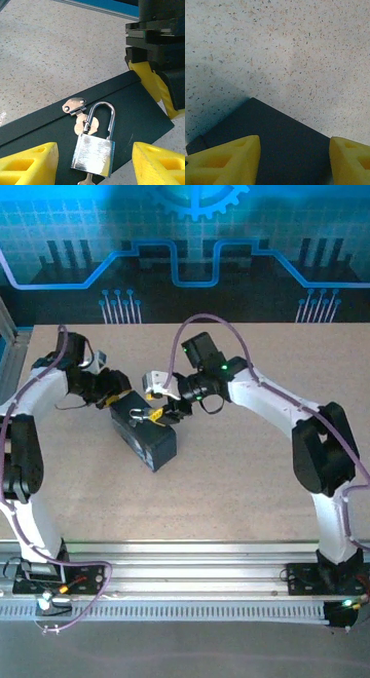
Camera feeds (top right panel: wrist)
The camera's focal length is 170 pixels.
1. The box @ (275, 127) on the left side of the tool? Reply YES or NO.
YES
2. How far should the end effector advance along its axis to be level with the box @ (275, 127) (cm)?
3.9 centimeters
